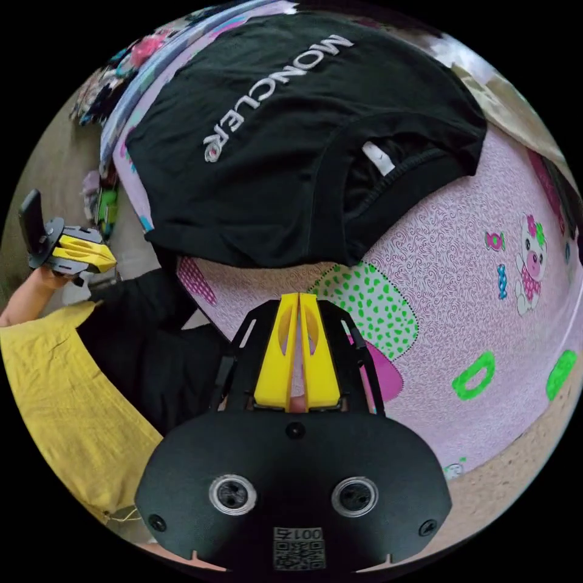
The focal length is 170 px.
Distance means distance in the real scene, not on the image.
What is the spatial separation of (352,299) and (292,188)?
199mm

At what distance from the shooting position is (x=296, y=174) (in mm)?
235

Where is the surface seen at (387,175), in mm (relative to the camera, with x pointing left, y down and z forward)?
(-135, -172, 185)

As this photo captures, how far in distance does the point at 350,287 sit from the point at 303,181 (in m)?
0.181

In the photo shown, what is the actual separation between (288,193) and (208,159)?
8.41 inches

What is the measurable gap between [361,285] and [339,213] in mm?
100

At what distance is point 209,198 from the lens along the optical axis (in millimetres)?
295

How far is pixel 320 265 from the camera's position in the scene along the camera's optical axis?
241 mm

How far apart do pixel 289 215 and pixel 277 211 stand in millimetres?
23

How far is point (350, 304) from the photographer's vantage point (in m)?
0.250

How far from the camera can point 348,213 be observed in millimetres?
221

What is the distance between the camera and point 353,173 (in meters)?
0.199

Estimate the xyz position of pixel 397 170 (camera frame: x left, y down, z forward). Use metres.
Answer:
(-0.148, -0.179, 0.176)

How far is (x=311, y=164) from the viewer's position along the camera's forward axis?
0.718 ft

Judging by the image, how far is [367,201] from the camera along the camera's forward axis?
20.7 cm

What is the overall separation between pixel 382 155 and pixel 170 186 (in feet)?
1.546

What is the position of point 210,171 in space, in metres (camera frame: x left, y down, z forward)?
(0.172, -0.260, 0.274)

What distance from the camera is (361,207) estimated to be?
0.214 meters
